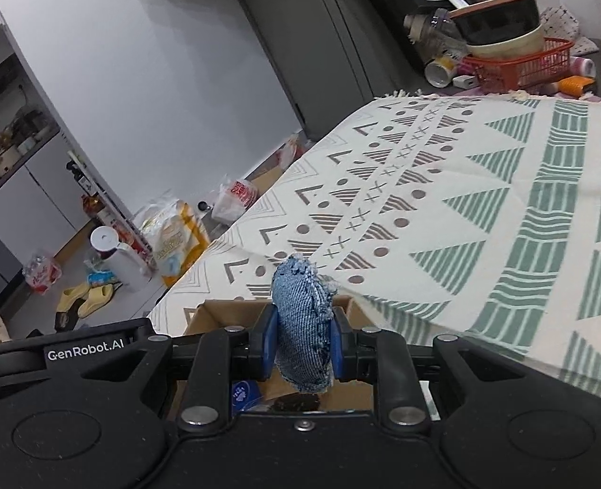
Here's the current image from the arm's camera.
the red basket near (527, 65) observed depth: 419 mm
distance camera to the white jug near (117, 255): 1295 mm
the white jug near (117, 255) ↔ the red basket near (527, 65) distance: 1440 mm
larger camera distance the spot at (43, 408) or the blue denim pouch near (303, 324): The blue denim pouch near (303, 324)
the spot at (252, 159) depth from viewpoint: 1553 mm
estimated 3D distance, the blue denim pouch near (303, 324) to the spot at (445, 244): 258 mm
point-to-point distance the spot at (437, 146)–the spot at (43, 408): 489 mm
